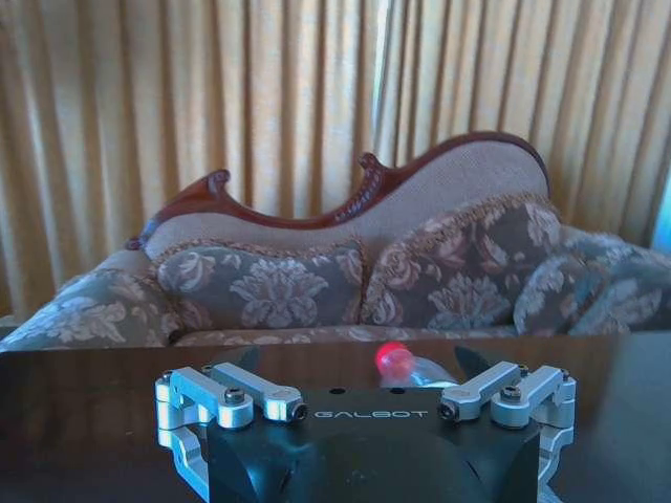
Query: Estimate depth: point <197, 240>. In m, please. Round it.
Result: Approximately 1.36m
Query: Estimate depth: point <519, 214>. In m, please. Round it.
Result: Approximately 1.45m
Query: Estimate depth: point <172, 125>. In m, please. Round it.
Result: Approximately 1.95m
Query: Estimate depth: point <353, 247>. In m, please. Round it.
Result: Approximately 1.46m
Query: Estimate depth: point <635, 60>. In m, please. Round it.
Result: Approximately 2.24m
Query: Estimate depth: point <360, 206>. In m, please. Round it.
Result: Approximately 1.64m
